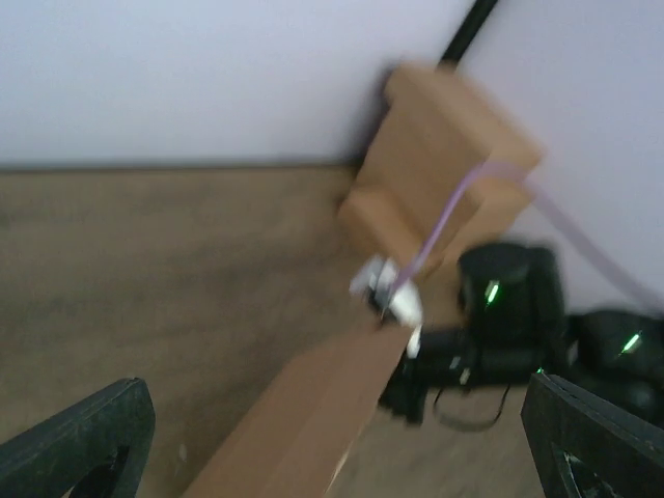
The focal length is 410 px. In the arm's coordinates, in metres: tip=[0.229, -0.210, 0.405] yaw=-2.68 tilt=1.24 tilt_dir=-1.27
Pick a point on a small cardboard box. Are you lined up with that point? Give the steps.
Small cardboard box: at (337, 372)
Going straight down, the gripper lands: below the image
Offset right in the image ≈ 0.071 m
Offset up in the image ≈ 0.100 m
Image right, in the arm's axes = (cos(yaw), sin(yaw)) = (cos(-2.68), sin(-2.68)) = (-0.895, -0.445)
Image up, in the arm's axes = (-sin(yaw), cos(yaw)) = (0.445, -0.895)
Move = offset right × image right + offset up × image up = 0.071 × (-0.895, -0.445) + 0.100 × (0.445, -0.895) = (-0.019, -0.121) m
Target = tip + move = (0.229, -0.210) + (-0.019, -0.121) = (0.210, -0.331) m
Distance to move = √((-0.019)² + (-0.121)²) = 0.122 m
Lined up (within 0.02 m)? 0.122 ≥ 0.02, so no
